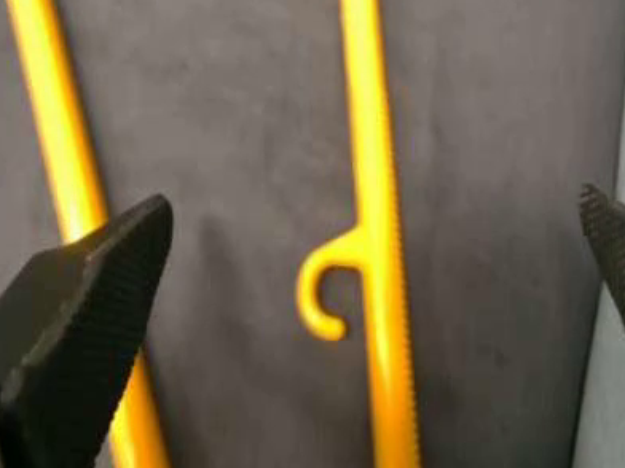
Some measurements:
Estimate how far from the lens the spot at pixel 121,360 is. 10.0 cm
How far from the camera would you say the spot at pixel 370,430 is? 15.0 cm
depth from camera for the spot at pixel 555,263 15.6 cm
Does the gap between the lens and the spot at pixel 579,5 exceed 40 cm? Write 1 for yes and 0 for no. 0
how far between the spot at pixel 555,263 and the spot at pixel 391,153 5.7 cm
